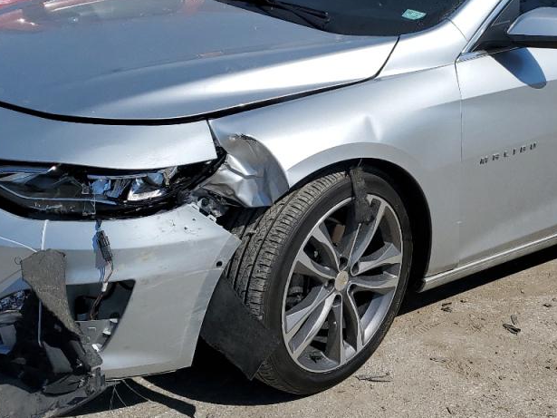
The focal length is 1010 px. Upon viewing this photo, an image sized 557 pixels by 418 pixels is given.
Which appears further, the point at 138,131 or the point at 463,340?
the point at 463,340

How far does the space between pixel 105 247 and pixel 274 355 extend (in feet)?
2.29

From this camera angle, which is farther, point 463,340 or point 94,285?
point 463,340

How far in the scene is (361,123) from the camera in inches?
127

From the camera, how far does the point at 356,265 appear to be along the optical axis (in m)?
3.44

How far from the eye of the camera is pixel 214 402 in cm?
345

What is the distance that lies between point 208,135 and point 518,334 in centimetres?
166

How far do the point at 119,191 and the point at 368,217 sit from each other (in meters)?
0.85

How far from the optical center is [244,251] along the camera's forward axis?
10.2ft

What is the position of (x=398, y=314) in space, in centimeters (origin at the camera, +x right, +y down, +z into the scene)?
(49, 43, 410)

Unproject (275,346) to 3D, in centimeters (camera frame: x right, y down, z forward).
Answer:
(-1, 43, 319)

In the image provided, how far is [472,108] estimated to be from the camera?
3.52 metres

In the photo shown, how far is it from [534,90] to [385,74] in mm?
674

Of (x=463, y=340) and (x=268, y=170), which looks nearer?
(x=268, y=170)

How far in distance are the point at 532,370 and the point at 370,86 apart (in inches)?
49.0

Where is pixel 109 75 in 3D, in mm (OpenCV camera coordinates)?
(-522, -414, 3177)

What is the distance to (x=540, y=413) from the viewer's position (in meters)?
3.43

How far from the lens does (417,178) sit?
3420 millimetres

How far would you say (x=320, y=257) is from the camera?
3341 mm

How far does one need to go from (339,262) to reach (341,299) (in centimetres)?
14

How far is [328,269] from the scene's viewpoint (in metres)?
3.36
